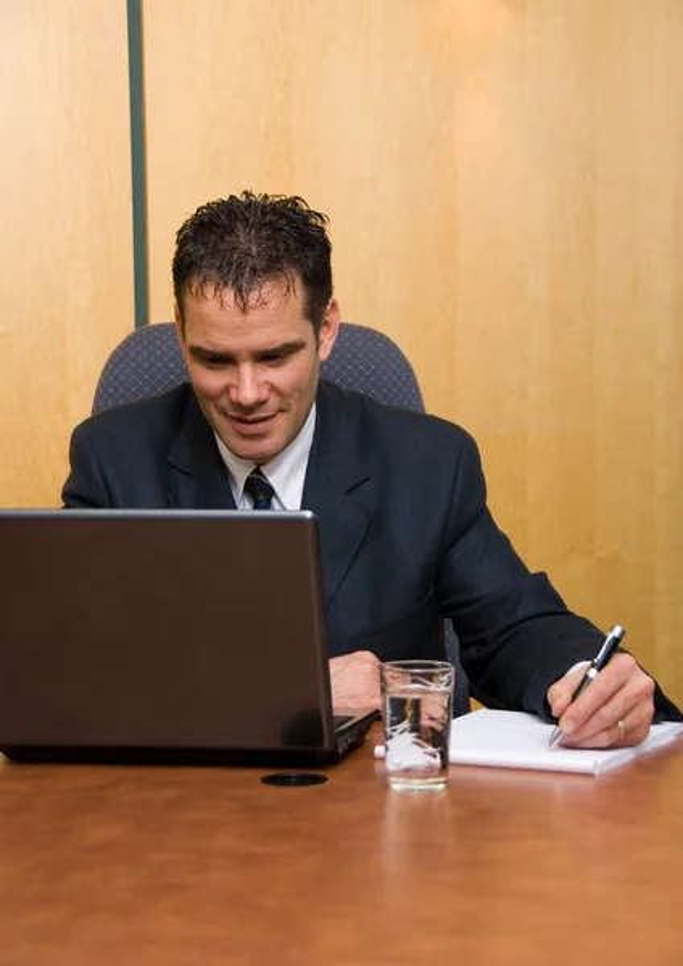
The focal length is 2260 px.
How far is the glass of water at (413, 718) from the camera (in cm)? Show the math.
Edge pixels: (417, 661), (417, 791)
Physical size: about 12.9 cm
Apparent size = 791 - 661 = 130 px
Distance = focal length * physical size / apparent size = 2260 * 12.9 / 130 = 224.3 cm
